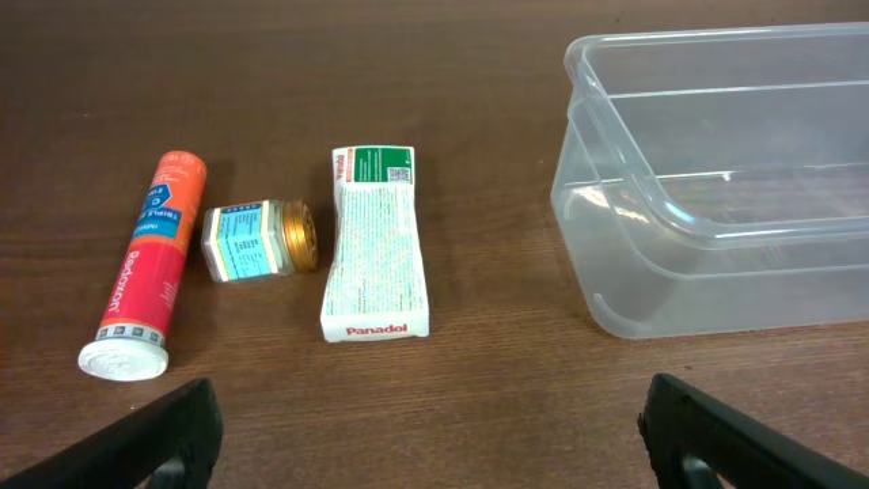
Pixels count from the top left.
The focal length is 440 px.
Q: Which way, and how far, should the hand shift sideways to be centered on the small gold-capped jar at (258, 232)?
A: Approximately 3.5 in to the left.
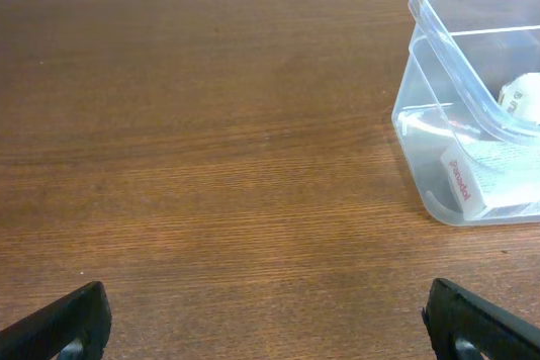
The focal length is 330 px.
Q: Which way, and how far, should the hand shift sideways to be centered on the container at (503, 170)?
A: Approximately 5.6 in to the right.
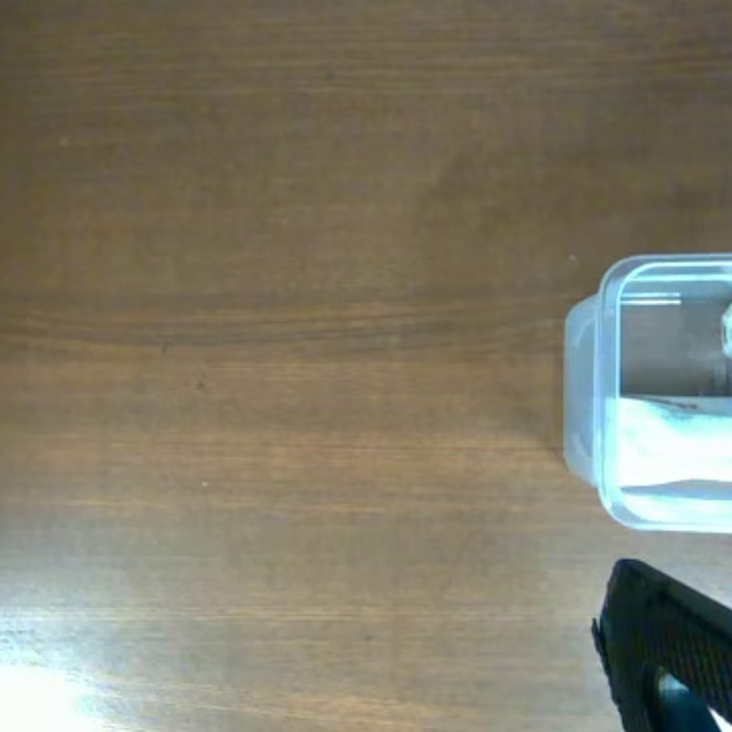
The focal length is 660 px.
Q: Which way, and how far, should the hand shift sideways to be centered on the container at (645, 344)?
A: Approximately 8.8 in to the right.
